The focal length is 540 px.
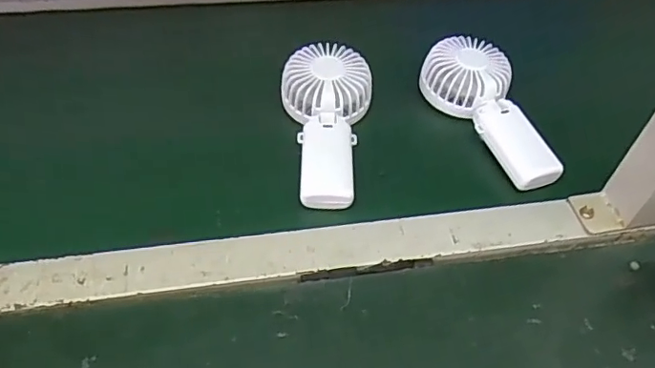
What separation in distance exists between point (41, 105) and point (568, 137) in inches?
27.11

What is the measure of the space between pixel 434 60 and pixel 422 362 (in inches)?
11.82

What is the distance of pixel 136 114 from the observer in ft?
2.647

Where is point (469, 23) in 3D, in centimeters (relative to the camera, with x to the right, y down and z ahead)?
(17.7, -20.0, 67.4)

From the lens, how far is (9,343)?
0.368 metres

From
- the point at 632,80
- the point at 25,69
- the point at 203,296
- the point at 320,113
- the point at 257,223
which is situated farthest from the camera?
the point at 25,69

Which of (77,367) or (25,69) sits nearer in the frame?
(77,367)

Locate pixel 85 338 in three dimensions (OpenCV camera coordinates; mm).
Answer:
(-167, 107, 373)

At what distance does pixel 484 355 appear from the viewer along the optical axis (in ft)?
1.261

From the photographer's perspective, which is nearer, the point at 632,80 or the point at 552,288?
the point at 552,288

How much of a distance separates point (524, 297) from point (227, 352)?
0.226m

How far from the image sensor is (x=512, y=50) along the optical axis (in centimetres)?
64.1

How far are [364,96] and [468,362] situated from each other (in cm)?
26.0

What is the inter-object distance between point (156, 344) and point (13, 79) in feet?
1.860

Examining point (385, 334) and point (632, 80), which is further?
point (632, 80)

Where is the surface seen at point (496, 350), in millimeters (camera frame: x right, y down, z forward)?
(121, 119, 386)

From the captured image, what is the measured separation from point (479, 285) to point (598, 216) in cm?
12.6

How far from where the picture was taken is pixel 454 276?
42.6 centimetres

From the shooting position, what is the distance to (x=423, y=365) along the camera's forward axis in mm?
377

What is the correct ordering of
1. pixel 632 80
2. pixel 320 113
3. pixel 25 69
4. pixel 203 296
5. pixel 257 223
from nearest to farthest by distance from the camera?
pixel 203 296 → pixel 257 223 → pixel 320 113 → pixel 632 80 → pixel 25 69

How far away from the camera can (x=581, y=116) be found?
569 millimetres

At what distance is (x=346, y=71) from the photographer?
0.516 metres

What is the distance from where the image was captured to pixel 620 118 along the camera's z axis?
546 mm
